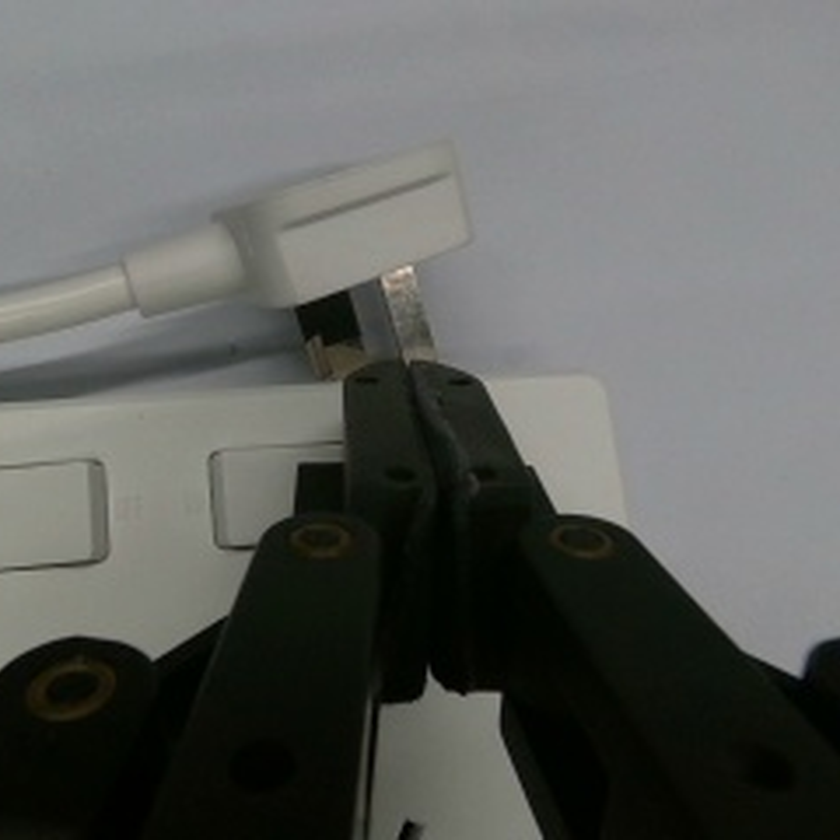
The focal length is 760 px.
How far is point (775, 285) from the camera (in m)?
0.16
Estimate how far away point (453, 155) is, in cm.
11.3
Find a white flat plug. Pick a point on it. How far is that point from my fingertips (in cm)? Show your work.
Where the fingertips would meet: pixel (421, 434), depth ≈ 11.2 cm
White flat plug: pixel (355, 239), depth ≈ 11.0 cm
Ahead = object depth − fingertip depth = 11.0 − 11.2 = -0.2 cm
Right of the fingertips ≈ -1.0 cm
Down from the fingertips ≈ -2.8 cm
Distance = √(ahead² + right² + down²) = √((-0.2)² + (-1.0)² + (-2.8)²) = 3.0 cm
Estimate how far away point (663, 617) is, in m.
0.06
